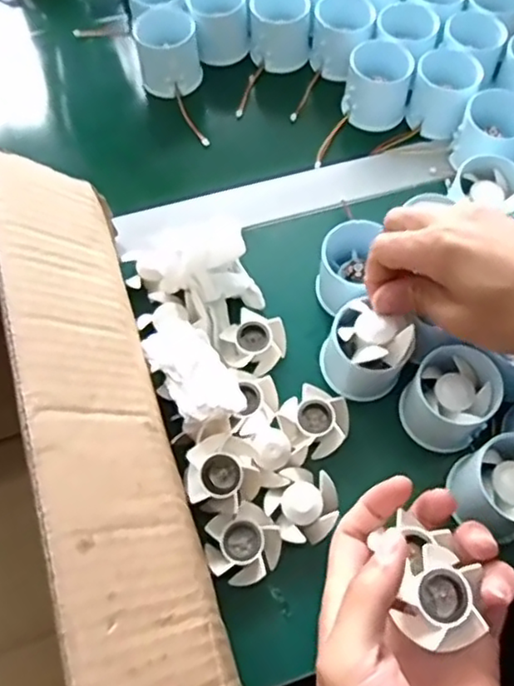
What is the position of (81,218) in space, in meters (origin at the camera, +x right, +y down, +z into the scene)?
(-0.112, -0.080, 0.411)

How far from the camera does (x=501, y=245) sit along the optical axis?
1.072 ft

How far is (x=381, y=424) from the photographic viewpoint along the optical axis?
426mm

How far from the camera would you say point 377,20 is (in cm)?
52.9

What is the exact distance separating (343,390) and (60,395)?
188 millimetres

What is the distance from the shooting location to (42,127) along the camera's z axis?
2.791ft

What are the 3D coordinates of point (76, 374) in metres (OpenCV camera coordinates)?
(-0.094, 0.016, 0.339)

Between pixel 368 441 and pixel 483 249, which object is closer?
pixel 483 249

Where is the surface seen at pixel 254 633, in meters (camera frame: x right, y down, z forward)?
(-0.001, 0.164, 0.374)

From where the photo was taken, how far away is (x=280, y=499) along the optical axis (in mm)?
392

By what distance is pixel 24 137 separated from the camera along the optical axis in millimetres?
857

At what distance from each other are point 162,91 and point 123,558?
41.1cm

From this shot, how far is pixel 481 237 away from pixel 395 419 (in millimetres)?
146

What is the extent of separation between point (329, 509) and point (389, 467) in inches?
2.16

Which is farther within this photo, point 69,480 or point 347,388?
point 347,388

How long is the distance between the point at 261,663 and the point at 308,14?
0.501 metres

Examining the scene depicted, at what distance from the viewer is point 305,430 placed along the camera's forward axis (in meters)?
0.411

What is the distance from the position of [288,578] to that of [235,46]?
451 millimetres

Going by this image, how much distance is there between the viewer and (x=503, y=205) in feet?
1.505

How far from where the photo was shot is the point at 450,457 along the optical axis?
42.2 cm

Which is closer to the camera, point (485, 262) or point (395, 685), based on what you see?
point (395, 685)

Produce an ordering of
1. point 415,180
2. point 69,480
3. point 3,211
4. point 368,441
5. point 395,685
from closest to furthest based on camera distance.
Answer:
point 395,685 < point 69,480 < point 3,211 < point 368,441 < point 415,180

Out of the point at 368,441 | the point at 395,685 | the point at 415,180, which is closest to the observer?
the point at 395,685
